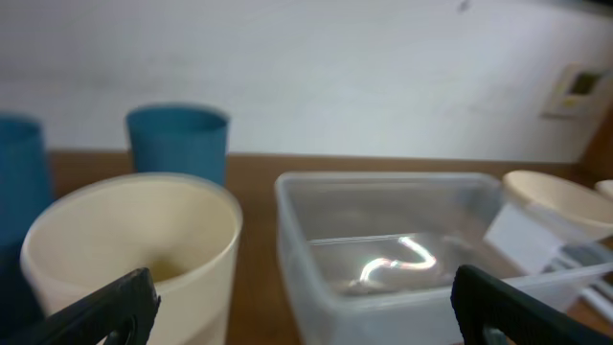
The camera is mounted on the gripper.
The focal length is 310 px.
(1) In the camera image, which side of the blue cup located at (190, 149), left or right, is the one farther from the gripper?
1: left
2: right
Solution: 1
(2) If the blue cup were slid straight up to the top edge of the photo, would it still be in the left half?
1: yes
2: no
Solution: 1
